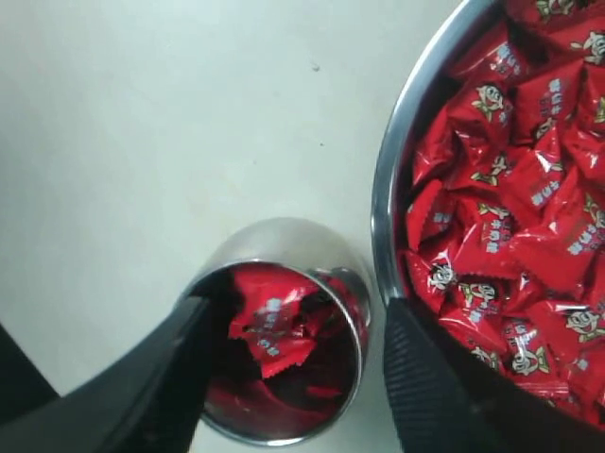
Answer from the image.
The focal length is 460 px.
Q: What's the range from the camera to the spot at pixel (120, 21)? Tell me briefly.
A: Seen from the camera, the spot at pixel (120, 21) lies at a depth of 22.6 cm.
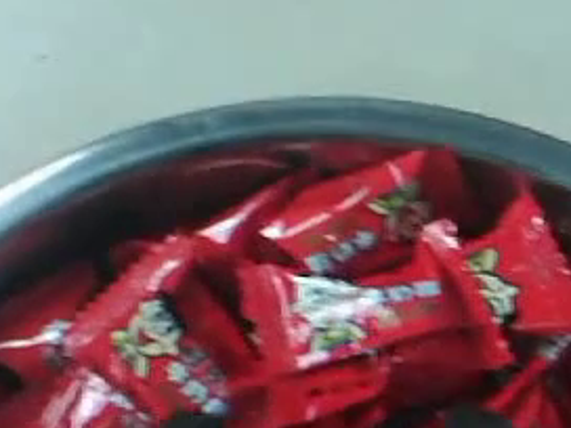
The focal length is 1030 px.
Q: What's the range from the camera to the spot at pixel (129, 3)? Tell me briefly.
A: Seen from the camera, the spot at pixel (129, 3) lies at a depth of 23.5 cm.
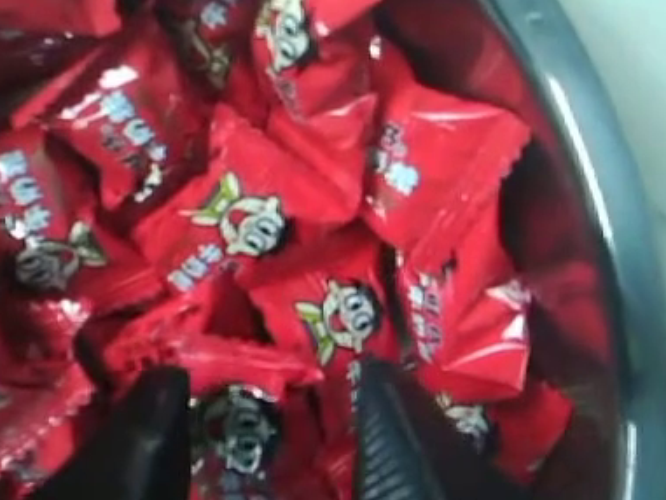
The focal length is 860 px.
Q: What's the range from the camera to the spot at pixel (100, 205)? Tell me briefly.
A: Seen from the camera, the spot at pixel (100, 205) lies at a depth of 14.8 cm.
